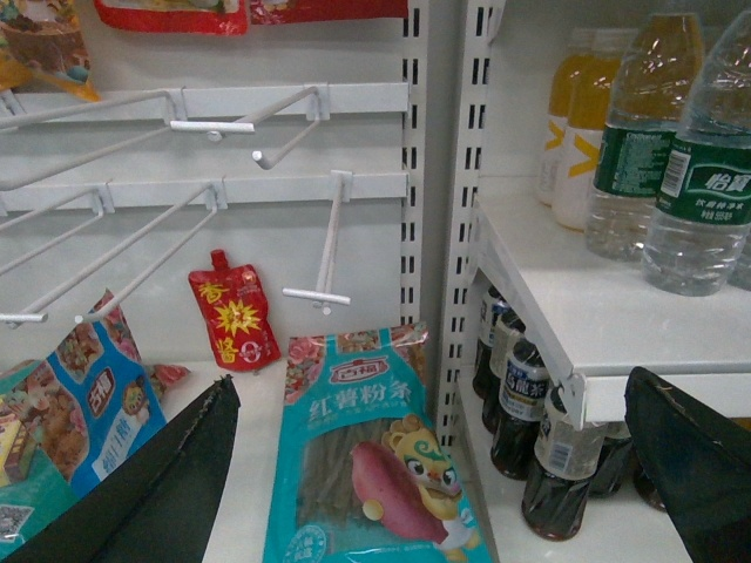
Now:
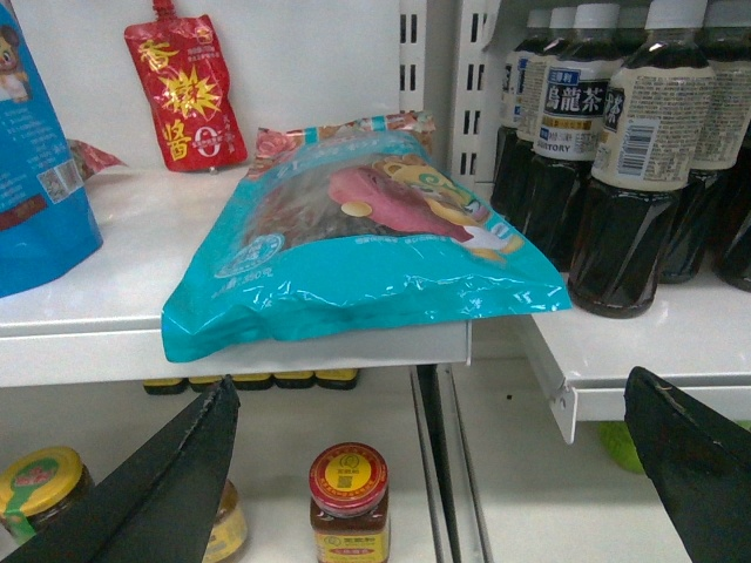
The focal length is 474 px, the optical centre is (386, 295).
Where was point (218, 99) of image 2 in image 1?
[259, 320]
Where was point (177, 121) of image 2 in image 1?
[228, 338]
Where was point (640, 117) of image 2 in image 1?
[562, 442]
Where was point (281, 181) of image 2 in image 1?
[315, 430]
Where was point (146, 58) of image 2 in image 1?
[204, 294]
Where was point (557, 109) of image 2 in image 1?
[514, 389]
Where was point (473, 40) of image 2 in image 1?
[459, 271]
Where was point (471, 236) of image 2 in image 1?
[446, 533]
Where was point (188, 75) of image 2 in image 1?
[236, 304]
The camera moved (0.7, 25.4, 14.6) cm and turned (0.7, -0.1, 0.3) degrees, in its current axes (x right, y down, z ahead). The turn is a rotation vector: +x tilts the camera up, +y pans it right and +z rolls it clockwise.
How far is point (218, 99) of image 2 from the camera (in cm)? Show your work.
Same point in image 1: (259, 320)
Lens distortion: small
Corrected for the turn = (259, 320) rotated by (-0.7, 0.1, -0.3) degrees = (260, 326)
Parallax in y = 326 − 99 = 227 px
Pixels from centre = 326 − 295 = 31 px
Depth = (focal length × move down − pixels from centre × move ahead) / parallax = (474 × 25.4 − 31 × 14.6) / 227 = (12039.6 − 452.6) / 227 = 11587 / 227 = 51.0 cm
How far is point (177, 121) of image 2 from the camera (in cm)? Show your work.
Same point in image 1: (228, 338)
Lens distortion: small
Corrected for the turn = (228, 338) rotated by (-0.7, 0.1, -0.3) degrees = (229, 345)
Parallax in y = 345 − 121 = 224 px
Pixels from centre = 345 − 295 = 50 px
Depth = (focal length × move down − pixels from centre × move ahead) / parallax = (474 × 25.4 − 50 × 14.6) / 224 = (12039.6 − 730) / 224 = 11309.6 / 224 = 50.5 cm
